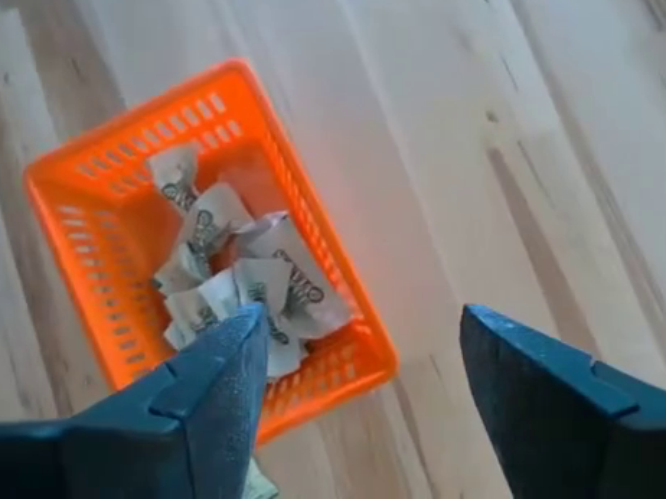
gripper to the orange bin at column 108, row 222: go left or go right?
Left
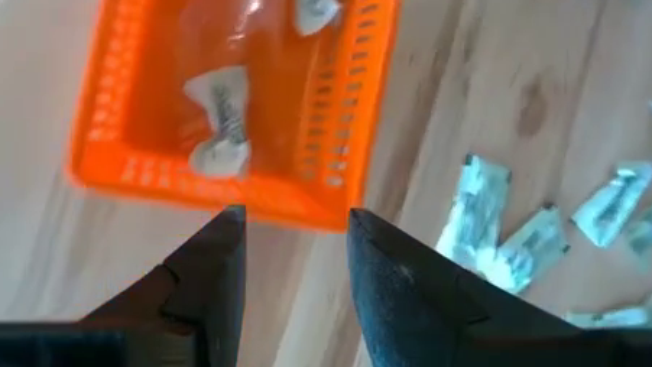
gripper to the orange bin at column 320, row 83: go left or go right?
Right
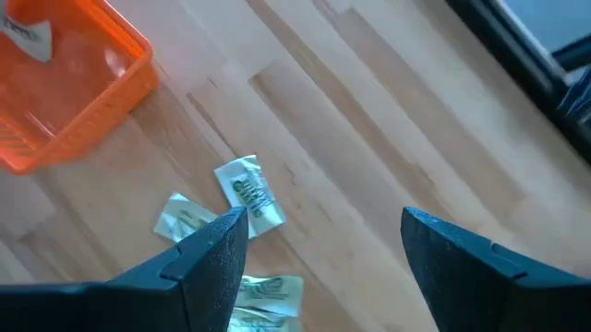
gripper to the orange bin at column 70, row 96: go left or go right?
Left
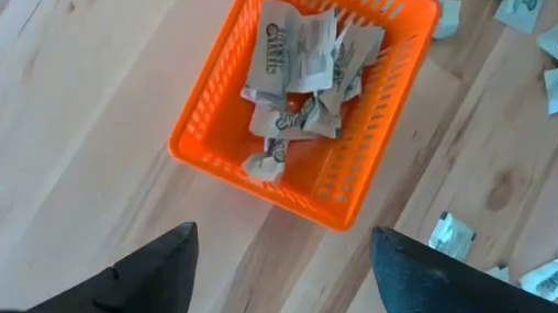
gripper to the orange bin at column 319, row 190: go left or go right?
Right
